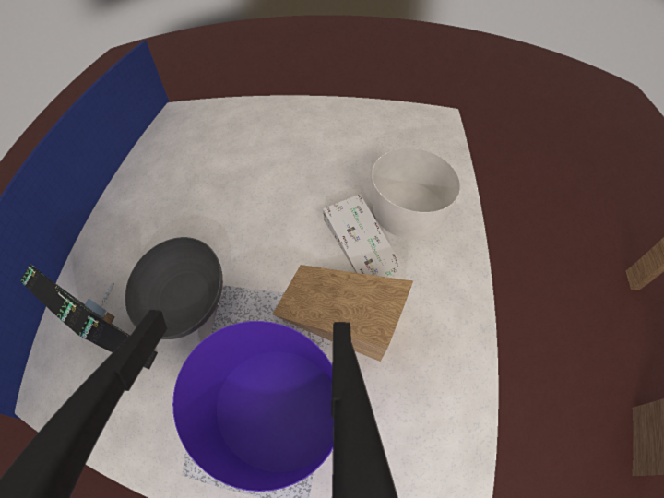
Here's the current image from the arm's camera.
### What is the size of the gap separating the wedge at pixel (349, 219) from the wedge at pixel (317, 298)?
about 0.5 centimetres

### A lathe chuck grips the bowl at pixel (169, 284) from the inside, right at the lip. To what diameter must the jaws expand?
about 18.5 centimetres

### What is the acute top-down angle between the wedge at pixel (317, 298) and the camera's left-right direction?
about 25 deg

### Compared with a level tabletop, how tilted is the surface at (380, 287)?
about 25 deg

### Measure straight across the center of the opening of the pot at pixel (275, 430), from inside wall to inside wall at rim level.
about 20.1 centimetres

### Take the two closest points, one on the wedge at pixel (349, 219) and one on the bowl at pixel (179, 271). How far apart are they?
about 21.1 centimetres

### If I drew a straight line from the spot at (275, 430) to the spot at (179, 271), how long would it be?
about 33.6 centimetres

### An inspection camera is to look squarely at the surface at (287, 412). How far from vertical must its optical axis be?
about 0 deg

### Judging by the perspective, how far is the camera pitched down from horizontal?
about 58 deg

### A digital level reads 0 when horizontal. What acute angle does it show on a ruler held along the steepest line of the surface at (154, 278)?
about 41 deg

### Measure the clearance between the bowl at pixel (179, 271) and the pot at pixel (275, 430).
about 6.6 centimetres

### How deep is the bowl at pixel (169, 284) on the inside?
about 5.5 centimetres

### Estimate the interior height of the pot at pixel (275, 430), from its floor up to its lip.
about 13.5 centimetres

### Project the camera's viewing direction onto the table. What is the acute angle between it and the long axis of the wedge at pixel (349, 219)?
about 23 deg

